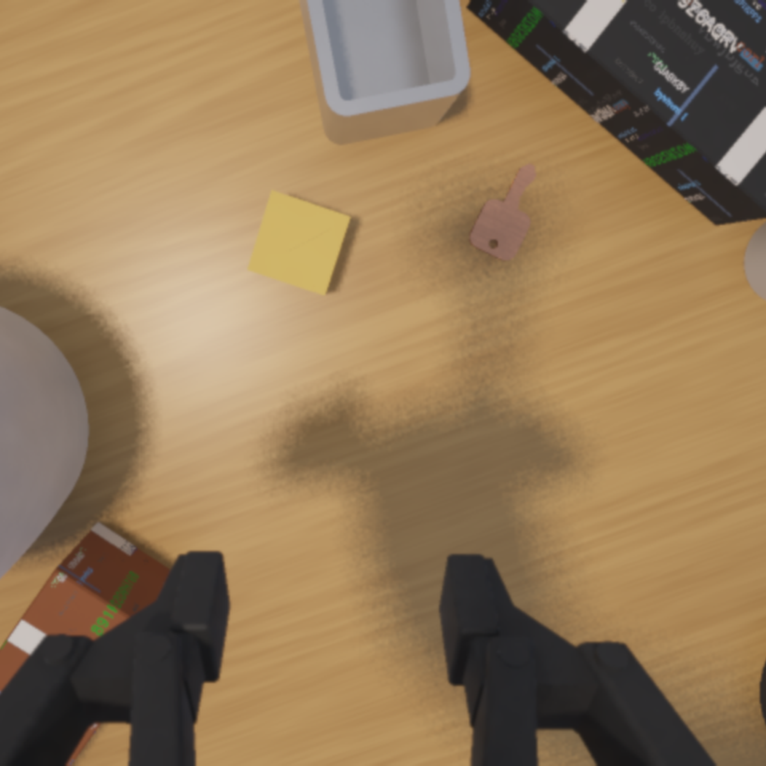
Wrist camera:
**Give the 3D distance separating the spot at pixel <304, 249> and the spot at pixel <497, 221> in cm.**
8.4 centimetres.

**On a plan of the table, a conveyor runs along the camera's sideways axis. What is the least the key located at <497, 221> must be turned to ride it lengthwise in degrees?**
64 degrees.

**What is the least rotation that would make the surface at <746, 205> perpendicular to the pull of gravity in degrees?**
89 degrees.

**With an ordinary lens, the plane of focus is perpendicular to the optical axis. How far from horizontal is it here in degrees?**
10 degrees.

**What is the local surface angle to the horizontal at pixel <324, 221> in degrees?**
0 degrees.

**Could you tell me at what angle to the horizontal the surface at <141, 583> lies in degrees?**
90 degrees.

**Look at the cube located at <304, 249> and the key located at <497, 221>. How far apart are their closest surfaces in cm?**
5.1 centimetres.

